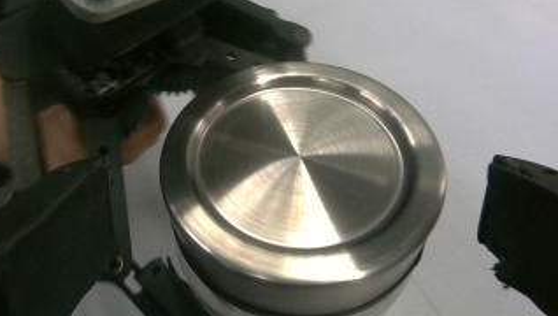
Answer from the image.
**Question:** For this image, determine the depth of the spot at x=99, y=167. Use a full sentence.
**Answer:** The distance between the lens and the spot at x=99, y=167 is 8.1 cm.

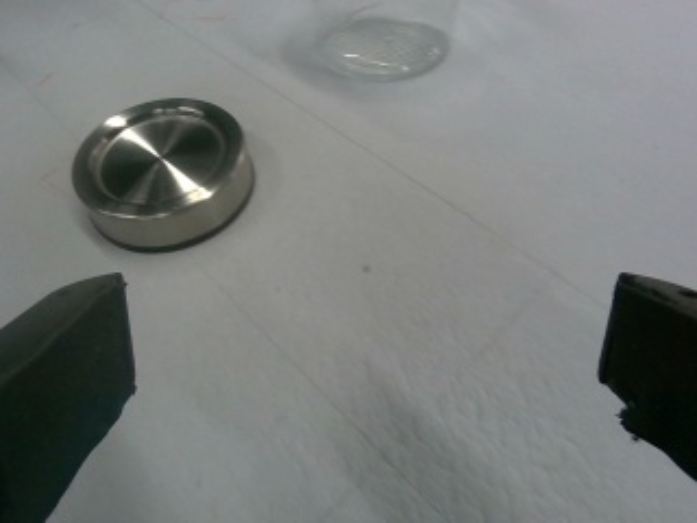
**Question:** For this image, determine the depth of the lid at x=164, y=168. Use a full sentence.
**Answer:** The distance between the lens and the lid at x=164, y=168 is 18.8 cm.

